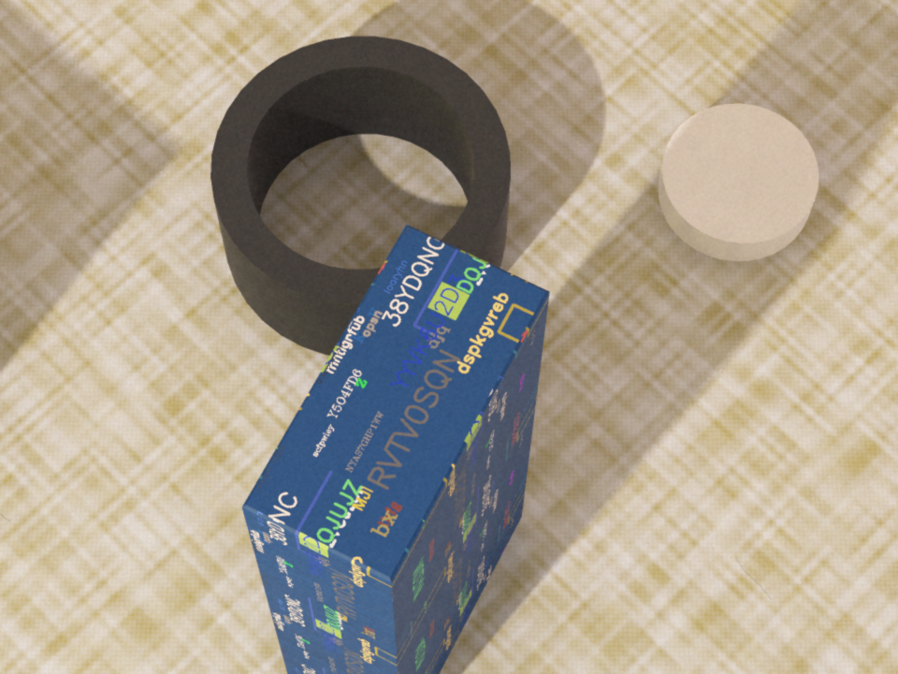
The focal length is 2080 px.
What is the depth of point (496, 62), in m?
0.765
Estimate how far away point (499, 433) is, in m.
0.557
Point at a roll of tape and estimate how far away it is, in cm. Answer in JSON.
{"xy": [328, 109], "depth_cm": 73.2}
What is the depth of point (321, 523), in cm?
50.1
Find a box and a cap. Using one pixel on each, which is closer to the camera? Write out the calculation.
Box: at (402, 466), depth ≈ 50.7 cm
Cap: at (737, 182), depth ≈ 73.0 cm
Depths: 50.7 < 73.0
Closer: box
